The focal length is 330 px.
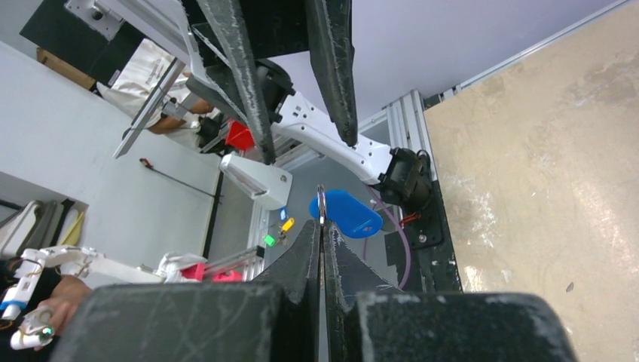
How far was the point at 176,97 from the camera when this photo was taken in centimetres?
115.4

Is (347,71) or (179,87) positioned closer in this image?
(347,71)

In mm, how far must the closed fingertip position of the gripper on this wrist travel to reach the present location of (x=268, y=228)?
814

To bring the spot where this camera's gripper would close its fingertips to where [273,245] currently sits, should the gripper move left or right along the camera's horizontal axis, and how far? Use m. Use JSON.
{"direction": "left", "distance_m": 0.138}

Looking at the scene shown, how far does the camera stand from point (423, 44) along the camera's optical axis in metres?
0.697

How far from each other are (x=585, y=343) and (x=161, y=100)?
120.8 centimetres

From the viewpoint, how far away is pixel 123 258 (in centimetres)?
227.9

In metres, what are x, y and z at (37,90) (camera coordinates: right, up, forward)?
(-1.960, 0.648, 2.198)

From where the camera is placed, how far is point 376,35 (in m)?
0.684

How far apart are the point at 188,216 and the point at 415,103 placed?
247.4cm

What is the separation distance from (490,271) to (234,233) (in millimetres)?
2326

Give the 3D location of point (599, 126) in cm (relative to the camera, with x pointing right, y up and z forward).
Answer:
(42.1, 9.1, 49.6)

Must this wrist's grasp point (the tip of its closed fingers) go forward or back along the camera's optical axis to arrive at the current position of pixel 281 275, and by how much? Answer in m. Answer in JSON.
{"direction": "back", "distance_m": 0.065}

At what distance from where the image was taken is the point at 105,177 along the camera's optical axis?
2.369 m

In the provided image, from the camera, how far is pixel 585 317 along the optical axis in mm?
409

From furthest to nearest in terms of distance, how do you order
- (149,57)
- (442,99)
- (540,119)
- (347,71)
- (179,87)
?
(149,57)
(179,87)
(442,99)
(540,119)
(347,71)

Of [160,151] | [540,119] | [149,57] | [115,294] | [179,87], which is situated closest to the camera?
[115,294]

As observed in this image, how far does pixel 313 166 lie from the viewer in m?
0.941

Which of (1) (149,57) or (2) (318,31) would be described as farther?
(1) (149,57)

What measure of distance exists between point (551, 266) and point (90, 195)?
104.55 inches

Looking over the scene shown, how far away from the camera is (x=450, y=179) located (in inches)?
24.78

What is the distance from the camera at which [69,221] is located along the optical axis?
211.4 centimetres

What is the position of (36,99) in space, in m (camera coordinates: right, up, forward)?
(-1.949, 0.582, 2.180)

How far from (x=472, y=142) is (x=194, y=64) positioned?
50.6 cm

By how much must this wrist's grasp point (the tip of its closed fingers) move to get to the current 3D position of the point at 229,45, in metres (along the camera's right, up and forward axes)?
(-0.033, 0.077, -0.030)

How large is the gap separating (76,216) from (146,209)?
45.8cm
